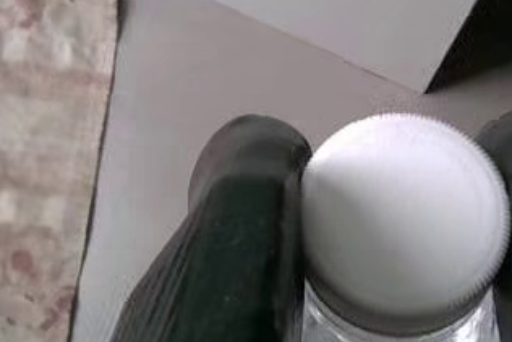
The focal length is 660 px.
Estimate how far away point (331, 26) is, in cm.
58.3
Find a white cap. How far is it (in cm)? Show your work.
Location: (402, 200)
Endpoints: (405, 115), (405, 334)
Size in the image = 334 − 115 = 219 px
Physical size ≈ 2.8 cm
Depth = focal length × physical size / size in the image = 660 × 2.8 / 219 = 8.4 cm
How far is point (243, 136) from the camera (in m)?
0.086
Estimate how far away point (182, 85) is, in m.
0.682
